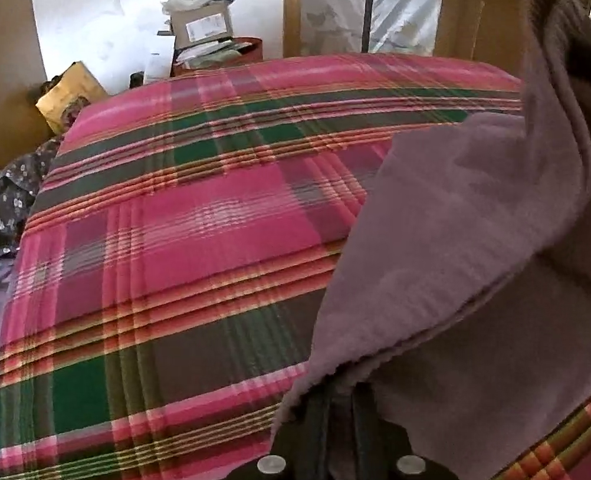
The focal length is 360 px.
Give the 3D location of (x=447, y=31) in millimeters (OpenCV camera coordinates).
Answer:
(707, -1090, 1493)

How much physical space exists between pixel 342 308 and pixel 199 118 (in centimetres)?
29.4

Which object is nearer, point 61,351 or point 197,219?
point 61,351

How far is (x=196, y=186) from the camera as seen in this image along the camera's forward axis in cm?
26.2

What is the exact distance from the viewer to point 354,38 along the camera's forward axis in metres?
1.596

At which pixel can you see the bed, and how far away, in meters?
(180, 250), 0.213 meters

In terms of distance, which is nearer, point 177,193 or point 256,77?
point 177,193

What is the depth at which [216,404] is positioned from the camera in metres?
0.144

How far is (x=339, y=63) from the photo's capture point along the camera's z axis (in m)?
0.497

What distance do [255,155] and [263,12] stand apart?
47.73 inches

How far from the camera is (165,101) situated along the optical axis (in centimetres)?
41.3

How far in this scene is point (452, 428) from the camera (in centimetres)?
12.1

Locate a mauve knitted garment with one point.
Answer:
(469, 250)

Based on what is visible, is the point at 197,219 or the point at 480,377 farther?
the point at 197,219

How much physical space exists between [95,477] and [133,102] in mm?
436

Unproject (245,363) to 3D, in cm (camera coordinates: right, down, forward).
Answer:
(-2.4, 5.6, 15.8)

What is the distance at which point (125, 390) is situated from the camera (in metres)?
0.149

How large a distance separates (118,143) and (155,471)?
12.41 inches

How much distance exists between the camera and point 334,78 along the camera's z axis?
1.463 feet
